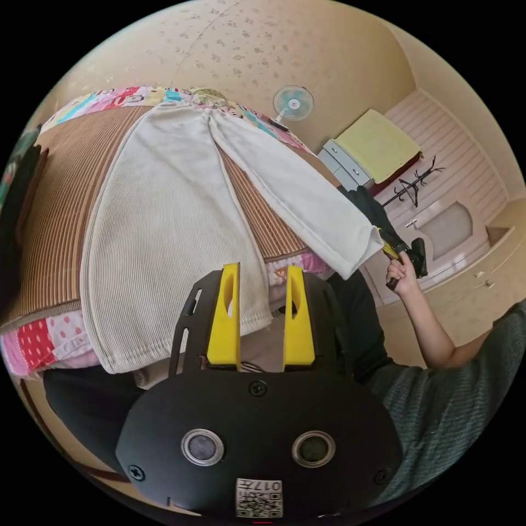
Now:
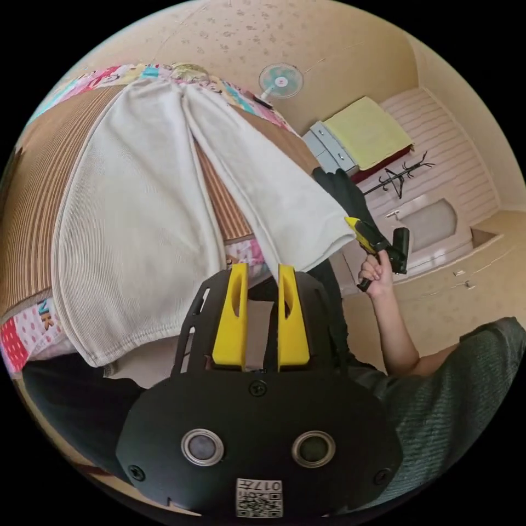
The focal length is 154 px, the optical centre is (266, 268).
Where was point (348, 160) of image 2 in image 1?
[363, 174]
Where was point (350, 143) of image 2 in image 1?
[363, 157]
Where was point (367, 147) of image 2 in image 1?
[379, 159]
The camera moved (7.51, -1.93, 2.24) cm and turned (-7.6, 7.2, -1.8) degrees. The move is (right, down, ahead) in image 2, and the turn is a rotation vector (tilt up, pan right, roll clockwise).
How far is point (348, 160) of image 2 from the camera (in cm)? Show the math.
Same point in image 1: (363, 174)
Lens distortion: too large to triangulate
Estimated depth ~ 159.0 cm
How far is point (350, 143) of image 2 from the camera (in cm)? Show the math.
Same point in image 1: (363, 157)
Lens distortion: too large to triangulate
Estimated depth ~ 152.8 cm
